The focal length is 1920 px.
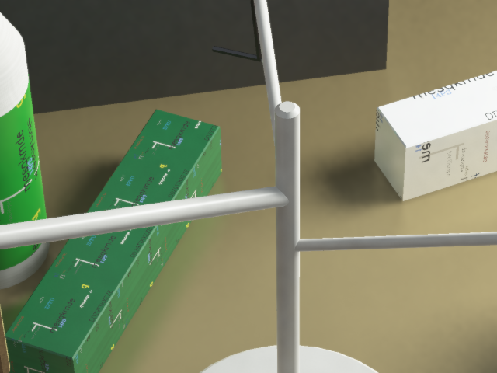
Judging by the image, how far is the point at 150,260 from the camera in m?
1.07

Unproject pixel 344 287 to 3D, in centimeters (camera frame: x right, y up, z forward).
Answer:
(5.4, -5.7, 108.4)

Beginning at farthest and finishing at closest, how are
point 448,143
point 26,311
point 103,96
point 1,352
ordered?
point 103,96 > point 448,143 > point 26,311 > point 1,352

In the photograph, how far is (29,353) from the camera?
3.316ft

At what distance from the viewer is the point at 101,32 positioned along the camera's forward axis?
115.6 cm

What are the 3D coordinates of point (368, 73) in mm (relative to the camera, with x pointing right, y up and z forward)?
(76, 71, 1214)

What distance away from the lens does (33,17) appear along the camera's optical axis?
1140 millimetres

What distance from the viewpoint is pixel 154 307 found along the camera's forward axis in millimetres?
1075

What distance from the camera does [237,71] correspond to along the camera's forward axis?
1197 mm

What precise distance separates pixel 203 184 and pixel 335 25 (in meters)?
0.14

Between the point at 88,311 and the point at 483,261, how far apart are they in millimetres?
233

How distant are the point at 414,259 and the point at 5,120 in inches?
9.91

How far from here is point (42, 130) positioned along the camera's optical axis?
118.1 cm

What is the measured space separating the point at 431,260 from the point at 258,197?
0.897 ft

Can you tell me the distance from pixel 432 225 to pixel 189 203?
0.33 m

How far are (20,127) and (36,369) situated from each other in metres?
0.13

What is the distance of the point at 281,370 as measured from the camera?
942 millimetres

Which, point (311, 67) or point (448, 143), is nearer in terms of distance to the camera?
point (448, 143)

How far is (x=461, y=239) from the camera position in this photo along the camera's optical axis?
83.3 centimetres

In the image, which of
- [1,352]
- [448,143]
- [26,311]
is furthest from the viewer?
[448,143]

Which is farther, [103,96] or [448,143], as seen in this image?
[103,96]

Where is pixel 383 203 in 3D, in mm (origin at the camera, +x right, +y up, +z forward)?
(79, -10, 1131)

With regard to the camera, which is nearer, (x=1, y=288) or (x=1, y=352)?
(x=1, y=352)
